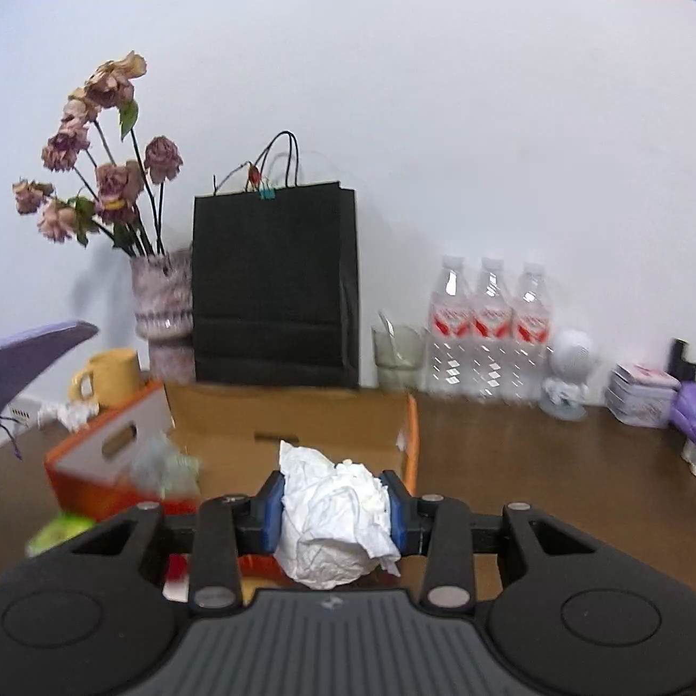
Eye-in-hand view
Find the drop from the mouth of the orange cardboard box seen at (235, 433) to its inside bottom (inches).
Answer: 3
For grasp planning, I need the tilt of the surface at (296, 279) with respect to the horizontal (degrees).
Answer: 87
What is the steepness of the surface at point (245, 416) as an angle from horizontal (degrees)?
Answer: 89
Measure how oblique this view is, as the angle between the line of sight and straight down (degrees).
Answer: 75
